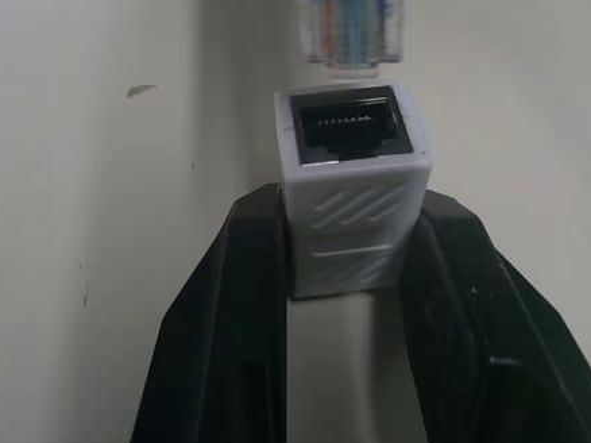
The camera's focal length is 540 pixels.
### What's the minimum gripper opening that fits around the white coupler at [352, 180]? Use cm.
2.0cm.

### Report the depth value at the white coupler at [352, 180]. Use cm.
7.4cm.

